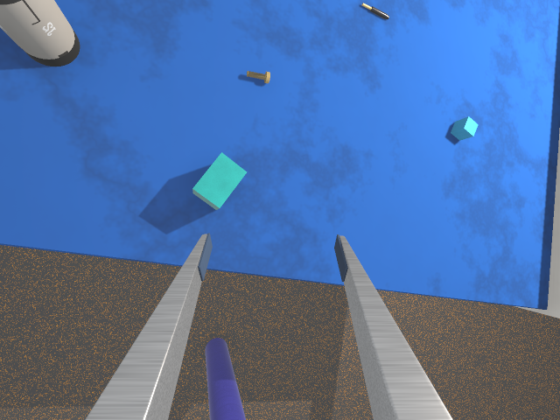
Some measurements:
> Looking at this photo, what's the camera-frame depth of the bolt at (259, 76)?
0.376 m.
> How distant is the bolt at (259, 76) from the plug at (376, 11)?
0.253 m.
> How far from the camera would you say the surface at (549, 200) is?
0.576 m.
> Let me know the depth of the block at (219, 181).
0.310 m.
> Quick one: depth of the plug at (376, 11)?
0.448 m.
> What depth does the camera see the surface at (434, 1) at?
0.497 m.
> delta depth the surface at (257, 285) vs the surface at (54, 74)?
0.846 m.
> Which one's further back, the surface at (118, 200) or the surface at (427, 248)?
The surface at (427, 248).
